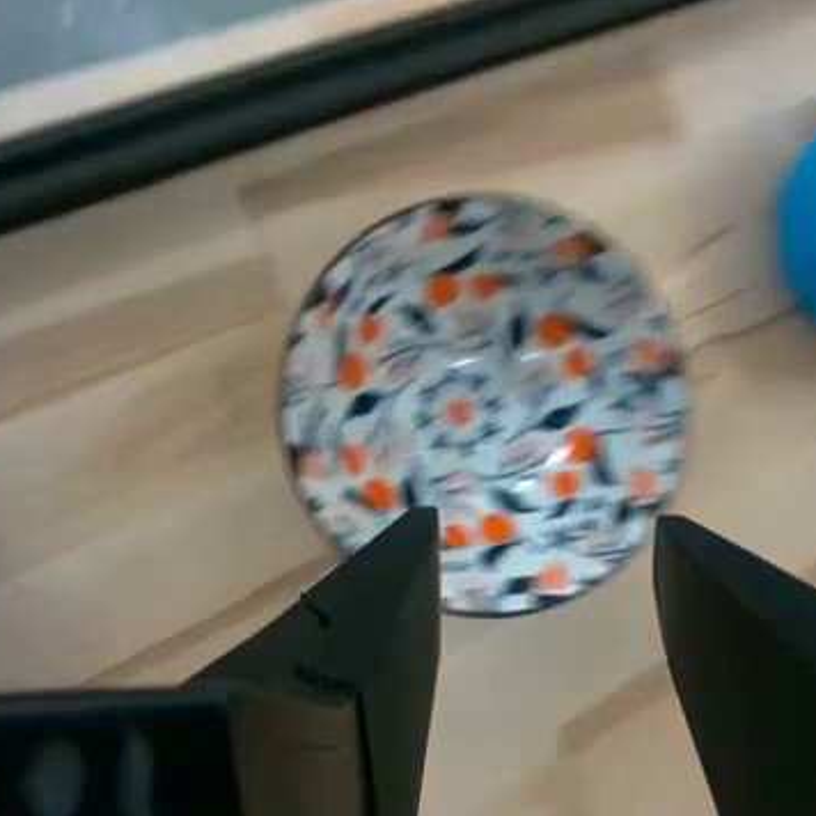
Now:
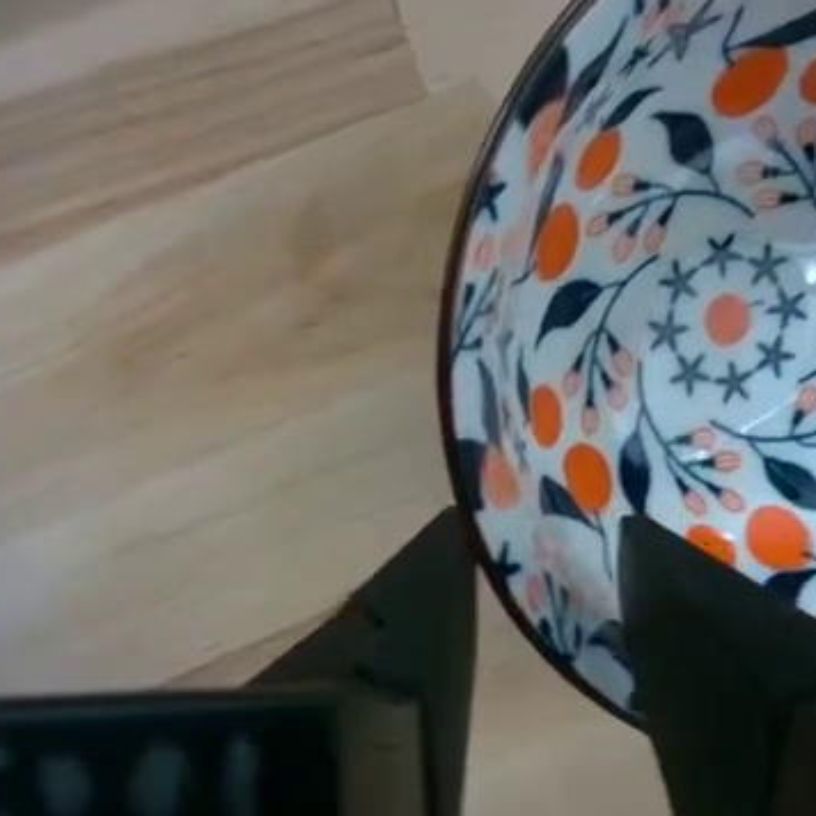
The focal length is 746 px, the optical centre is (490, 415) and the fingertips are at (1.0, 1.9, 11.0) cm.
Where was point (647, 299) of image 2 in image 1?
[410, 402]
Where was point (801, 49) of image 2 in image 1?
[461, 275]
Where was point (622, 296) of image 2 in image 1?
[395, 401]
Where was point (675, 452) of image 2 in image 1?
[437, 486]
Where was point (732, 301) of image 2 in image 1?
[461, 402]
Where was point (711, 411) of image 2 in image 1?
[457, 463]
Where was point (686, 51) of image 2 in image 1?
[402, 278]
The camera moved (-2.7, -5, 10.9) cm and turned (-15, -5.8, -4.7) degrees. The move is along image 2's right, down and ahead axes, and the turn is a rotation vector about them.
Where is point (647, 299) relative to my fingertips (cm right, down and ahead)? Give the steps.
Match in image 1: (410, 402)
Lens distortion: small
With the camera's turn undone = (410, 402) rotated by (15, 5.8, 4.7) degrees = (494, 198)
Shift in x = 494 - 647 = -153 px
Pixels from centre = 494 - 490 = 4 px
Depth = (focal length * move right - pixels from centre * move ahead) / shift = (746 * (-2.7) - 4 * 10.9) / (-153) = (-2014.2 - 43.6) / (-153) = -2057.8 / (-153) = 13.4 cm
Right of the camera = (x - centre x) * depth / focal length = (647 - 490) * 13.4 / 746 = 2.8 cm
Down from the camera = (y - centre y) * depth / focal length = (299 - 415) * 13.4 / 746 = -2.1 cm
From the fingertips = (right, down, depth) - fingertips = (2.8, -2.1, 13.4) - (1.0, 1.9, 11.0) = (1.8, -4.0, 2.4) cm
Between the fingers? no
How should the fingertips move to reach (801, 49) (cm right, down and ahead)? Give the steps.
Match in image 1: (461, 275)
Lens distortion: small
With the camera's turn undone = (461, 275) rotated by (15, 5.8, 4.7) degrees = (559, 58)
Shift in x = 559 - 801 = -242 px
Pixels from centre = 559 - 490 = 69 px
Depth = (focal length * move right - pixels from centre * move ahead) / shift = (746 * (-2.7) - 69 * 10.9) / (-242) = (-2014.2 - 752.1) / (-242) = -2766.3 / (-242) = 11.4 cm
Right of the camera = (x - centre x) * depth / focal length = (801 - 490) * 11.4 / 746 = 4.8 cm
Down from the camera = (y - centre y) * depth / focal length = (49 - 415) * 11.4 / 746 = -5.6 cm
From the fingertips = (right, down, depth) - fingertips = (4.8, -5.6, 11.4) - (1.0, 1.9, 11.0) = (3.8, -7.5, 0.4) cm
Between the fingers? no
